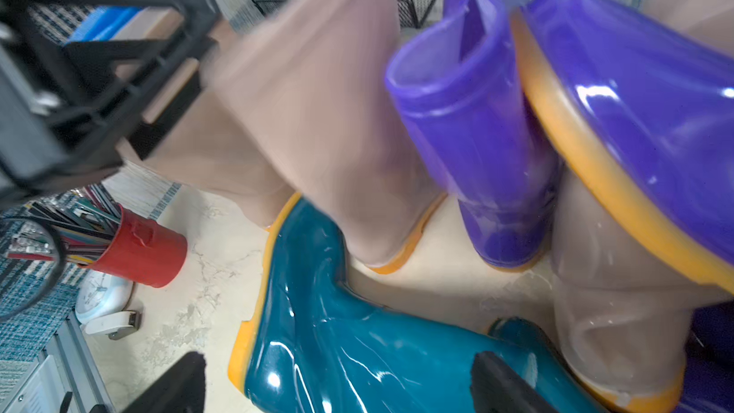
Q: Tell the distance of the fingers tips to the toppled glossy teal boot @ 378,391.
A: 19.0 cm.
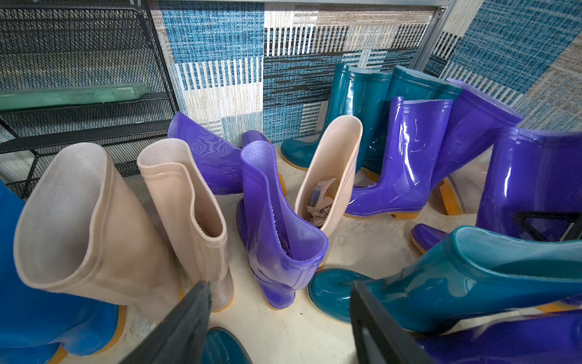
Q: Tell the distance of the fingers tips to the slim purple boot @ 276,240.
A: 8.8 cm.
